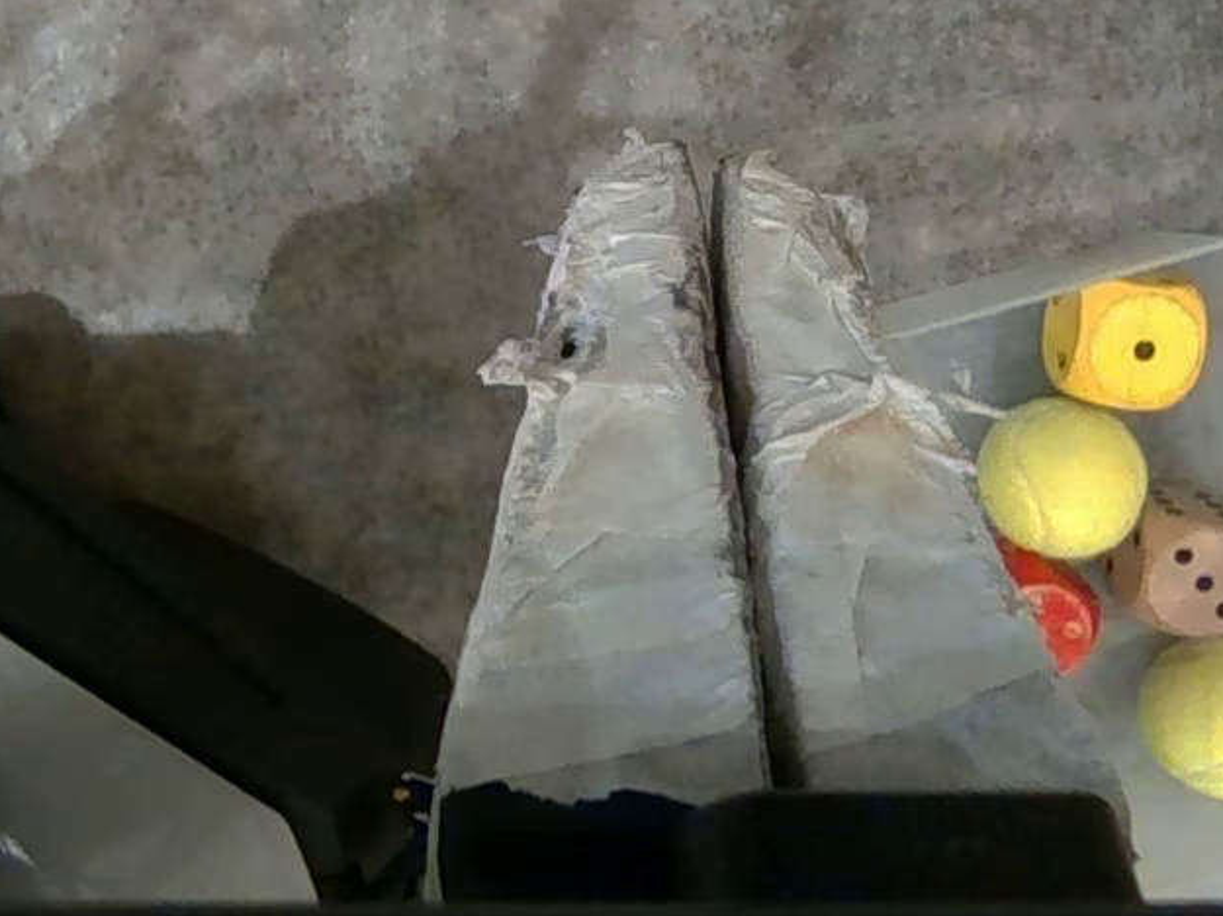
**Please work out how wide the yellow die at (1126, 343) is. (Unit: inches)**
2.4 inches

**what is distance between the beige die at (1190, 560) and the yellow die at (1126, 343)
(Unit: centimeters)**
10.0 centimeters

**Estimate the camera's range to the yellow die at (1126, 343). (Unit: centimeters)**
48.6 centimeters

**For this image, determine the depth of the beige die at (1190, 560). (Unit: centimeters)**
51.0 centimeters

